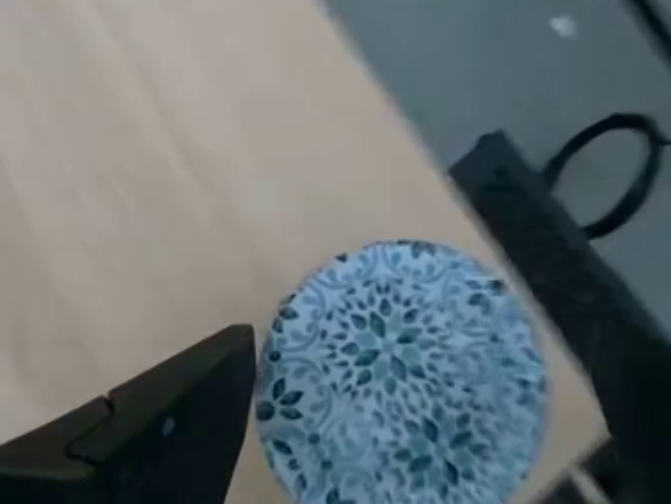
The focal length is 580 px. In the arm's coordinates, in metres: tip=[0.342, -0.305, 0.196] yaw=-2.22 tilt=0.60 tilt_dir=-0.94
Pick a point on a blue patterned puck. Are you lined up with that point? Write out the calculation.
Blue patterned puck: pixel (403, 391)
Spot straight below the gripper: (421, 347)
Error right in the image ≈ -0.005 m
Error up in the image ≈ -0.009 m
Image right, in the arm's axes = (cos(yaw), sin(yaw)) = (cos(-2.22), sin(-2.22)) = (-0.605, -0.797)
Image up, in the arm's axes = (-sin(yaw), cos(yaw)) = (0.797, -0.605)
Move = error right × image right + error up × image up = -0.005 × (-0.605, -0.797) + (-0.009) × (0.797, -0.605) = (-0.004, 0.009) m
New position = tip + move = (0.342, -0.305) + (-0.004, 0.009) = (0.338, -0.296) m
Length of the move = √((-0.004)² + 0.009²) = 0.010 m
Lined up (within 0.02 m)? 0.010 < 0.02, so yes
